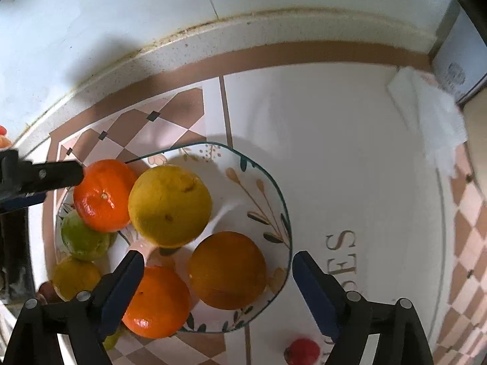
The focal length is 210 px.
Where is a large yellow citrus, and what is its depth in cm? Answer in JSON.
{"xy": [170, 205], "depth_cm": 12.5}
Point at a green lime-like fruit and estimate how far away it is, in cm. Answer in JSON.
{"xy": [82, 237], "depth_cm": 16.1}
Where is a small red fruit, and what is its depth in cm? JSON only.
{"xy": [302, 353], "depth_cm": 12.5}
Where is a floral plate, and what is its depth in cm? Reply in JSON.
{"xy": [262, 183], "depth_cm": 14.9}
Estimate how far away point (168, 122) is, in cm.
20.8
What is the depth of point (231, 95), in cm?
19.1
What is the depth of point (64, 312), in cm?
5.6
